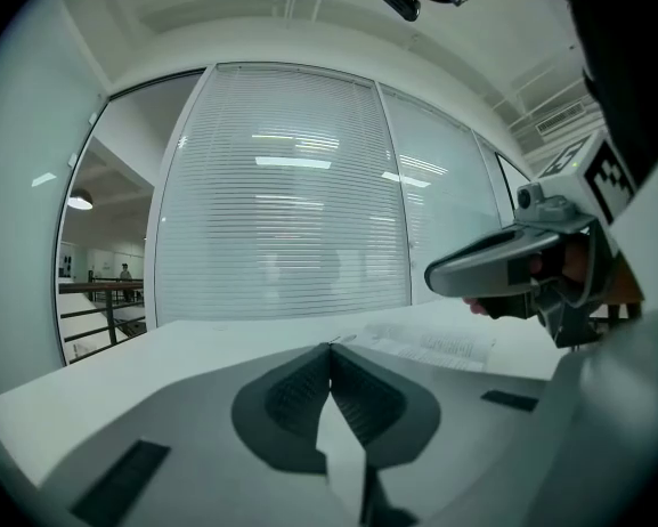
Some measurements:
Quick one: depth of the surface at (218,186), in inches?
23.3in.
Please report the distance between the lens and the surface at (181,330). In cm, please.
39.9cm.
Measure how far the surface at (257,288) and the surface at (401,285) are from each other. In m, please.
0.618m.
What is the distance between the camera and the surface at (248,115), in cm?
64.2cm.
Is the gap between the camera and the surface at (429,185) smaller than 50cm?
Nope.
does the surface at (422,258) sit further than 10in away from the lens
Yep.
